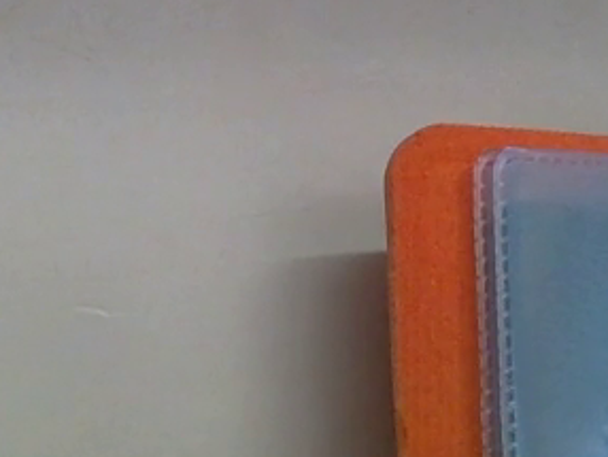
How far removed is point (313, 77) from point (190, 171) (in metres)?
0.024

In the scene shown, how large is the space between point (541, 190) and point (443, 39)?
0.040m

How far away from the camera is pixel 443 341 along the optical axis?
0.321 feet

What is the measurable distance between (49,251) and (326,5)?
0.055 m

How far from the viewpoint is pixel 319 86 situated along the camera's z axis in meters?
0.125

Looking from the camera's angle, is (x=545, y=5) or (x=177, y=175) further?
(x=545, y=5)

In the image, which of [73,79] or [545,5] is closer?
[73,79]

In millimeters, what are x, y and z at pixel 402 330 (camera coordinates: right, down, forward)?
(11, 12, 97)

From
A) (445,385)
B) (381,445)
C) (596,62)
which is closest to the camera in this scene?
(445,385)

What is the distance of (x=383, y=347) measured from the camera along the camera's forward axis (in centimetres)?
12.3

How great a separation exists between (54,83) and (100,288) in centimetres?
2.9

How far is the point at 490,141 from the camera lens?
0.105 metres

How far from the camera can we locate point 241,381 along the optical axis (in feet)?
0.376

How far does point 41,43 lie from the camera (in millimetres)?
112

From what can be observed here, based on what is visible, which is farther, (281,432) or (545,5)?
(545,5)

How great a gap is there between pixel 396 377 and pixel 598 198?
33 millimetres

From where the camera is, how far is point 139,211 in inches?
4.46

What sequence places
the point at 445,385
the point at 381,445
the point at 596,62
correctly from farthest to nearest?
1. the point at 596,62
2. the point at 381,445
3. the point at 445,385

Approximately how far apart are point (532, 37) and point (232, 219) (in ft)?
0.190

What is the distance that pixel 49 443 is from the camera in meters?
0.105

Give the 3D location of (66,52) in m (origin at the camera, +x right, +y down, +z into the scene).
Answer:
(-0.033, -0.024, 0.113)

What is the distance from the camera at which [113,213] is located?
11.2 centimetres

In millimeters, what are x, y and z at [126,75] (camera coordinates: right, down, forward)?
(-25, -21, 115)
